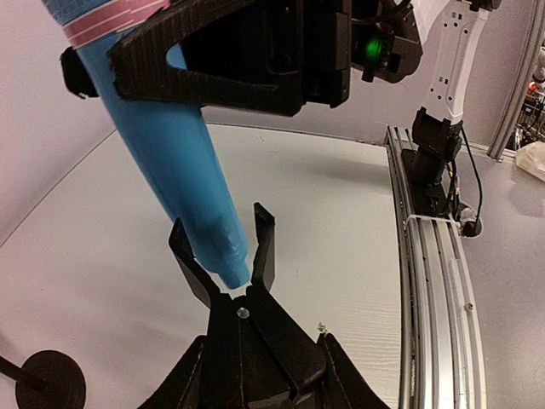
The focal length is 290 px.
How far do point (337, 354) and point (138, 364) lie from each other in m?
0.312

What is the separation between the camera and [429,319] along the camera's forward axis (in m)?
0.311

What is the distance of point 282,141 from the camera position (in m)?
0.642

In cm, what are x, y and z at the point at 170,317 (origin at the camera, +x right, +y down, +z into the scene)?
(-11.9, 14.9, 33.5)

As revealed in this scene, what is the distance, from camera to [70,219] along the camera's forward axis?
0.466 m

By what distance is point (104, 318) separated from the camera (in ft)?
1.071

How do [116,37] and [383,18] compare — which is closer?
[116,37]

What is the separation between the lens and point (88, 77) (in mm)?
86

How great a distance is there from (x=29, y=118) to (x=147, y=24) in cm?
63.4

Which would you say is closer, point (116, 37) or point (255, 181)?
point (116, 37)

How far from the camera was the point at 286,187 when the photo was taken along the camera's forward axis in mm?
521

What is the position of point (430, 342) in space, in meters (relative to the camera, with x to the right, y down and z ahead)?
(0.204, 0.176, 0.287)

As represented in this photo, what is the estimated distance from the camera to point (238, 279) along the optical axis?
16.9cm

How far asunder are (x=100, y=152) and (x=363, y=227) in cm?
61.5

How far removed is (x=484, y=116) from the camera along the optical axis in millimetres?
565

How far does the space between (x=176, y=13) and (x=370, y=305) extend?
37.3 centimetres

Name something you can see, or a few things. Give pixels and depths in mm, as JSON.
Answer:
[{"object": "black clip", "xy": [255, 319], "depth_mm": 86}]

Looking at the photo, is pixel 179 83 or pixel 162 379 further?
pixel 162 379
